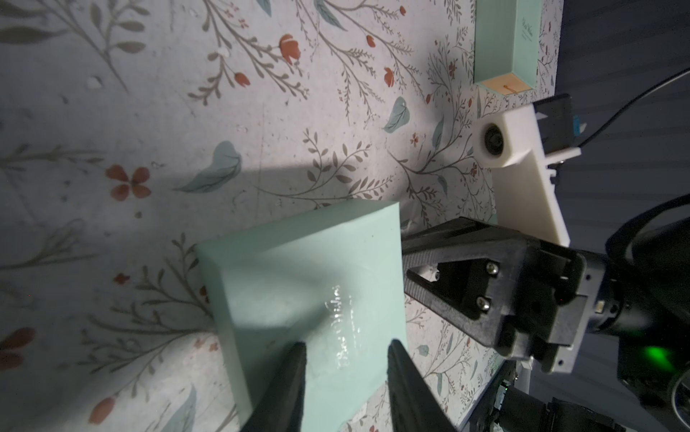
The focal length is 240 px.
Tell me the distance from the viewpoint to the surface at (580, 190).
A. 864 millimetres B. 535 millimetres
B. 535 millimetres
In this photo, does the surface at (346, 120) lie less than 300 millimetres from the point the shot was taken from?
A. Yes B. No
A. Yes
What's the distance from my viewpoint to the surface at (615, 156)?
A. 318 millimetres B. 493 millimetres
B. 493 millimetres
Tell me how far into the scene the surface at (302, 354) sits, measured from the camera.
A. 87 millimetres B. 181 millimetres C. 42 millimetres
A. 87 millimetres
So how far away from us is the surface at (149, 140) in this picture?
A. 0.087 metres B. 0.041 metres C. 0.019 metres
A. 0.087 metres
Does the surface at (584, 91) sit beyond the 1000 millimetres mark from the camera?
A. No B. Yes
A. No
